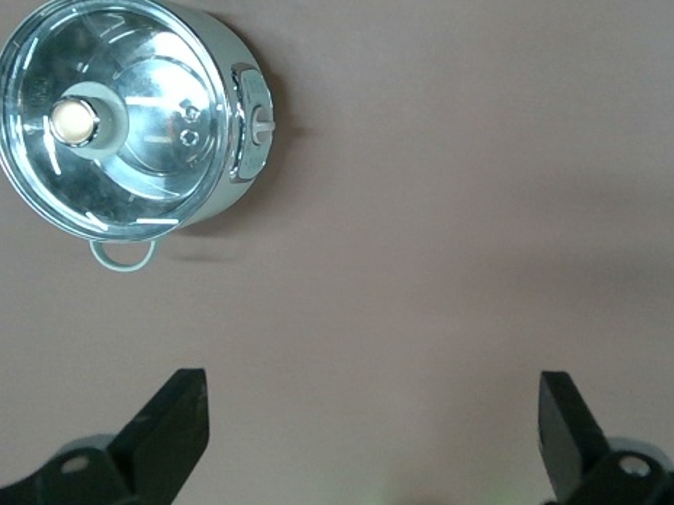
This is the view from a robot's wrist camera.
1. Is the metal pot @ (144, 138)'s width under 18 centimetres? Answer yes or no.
No
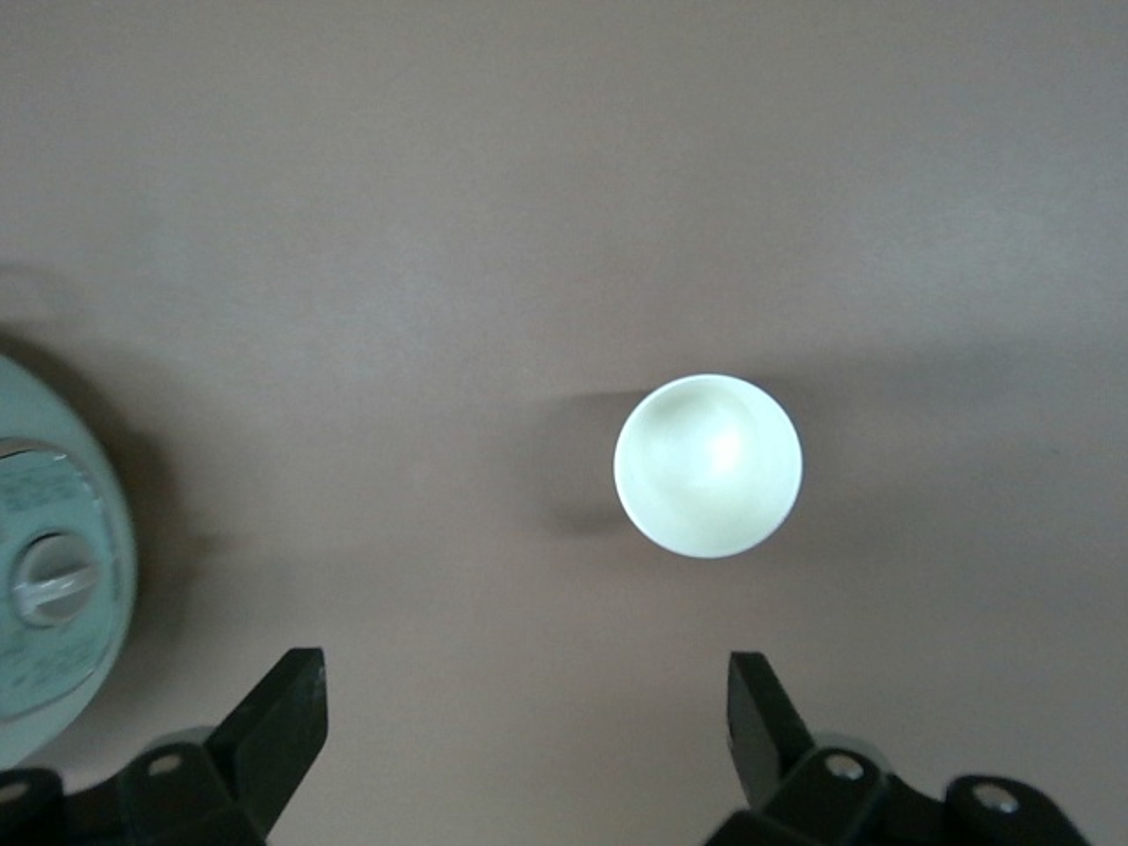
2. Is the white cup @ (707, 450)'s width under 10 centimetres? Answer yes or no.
Yes
